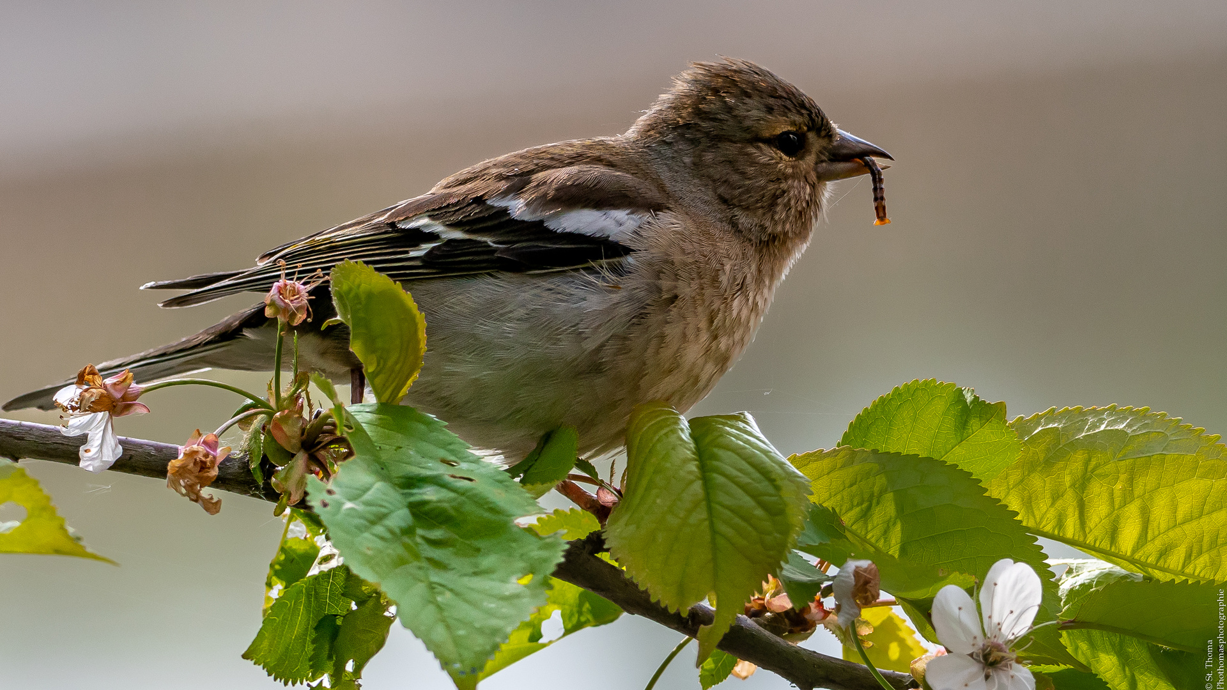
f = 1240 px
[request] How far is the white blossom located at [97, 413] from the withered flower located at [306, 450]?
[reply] Approximately 1.5 inches
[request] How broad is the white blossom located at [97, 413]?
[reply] Approximately 0.6 inches
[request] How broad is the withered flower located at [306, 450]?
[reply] Approximately 0.5 inches
